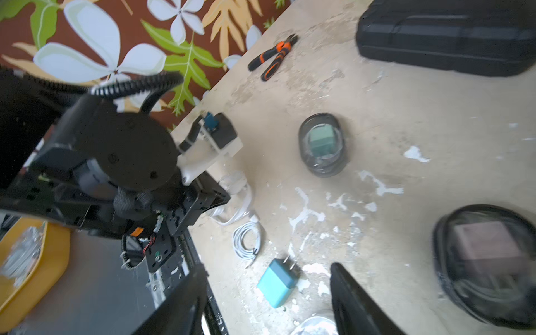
Please say whether the black-rimmed oval case at column 325, row 171 appears left or right of the pink block at column 487, row 249 in the photo. Answer in JSON.

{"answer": "left"}

Check this for me: is the black-rimmed oval case at column 325, row 171 narrower than 10 cm? Answer in JSON.

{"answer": true}

Is the pink block at column 487, row 249 down or up from the black-rimmed oval case at column 325, row 171, going by the image? Answer in JSON.

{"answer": "down"}

the spot where the black-rimmed oval case at column 325, row 171 is: what camera-relative move (left/right, up/down, forward/back) gets the teal block at column 320, row 140 there? Give it in centimeters. Count right and up and forward as positive. Answer in JSON.

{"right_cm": 0.5, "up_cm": -4.8, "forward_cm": -0.8}

When the pink block at column 487, row 249 is the comparison point, does the teal block at column 320, row 140 sit closer to the camera or farther from it? Answer in JSON.

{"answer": "farther"}

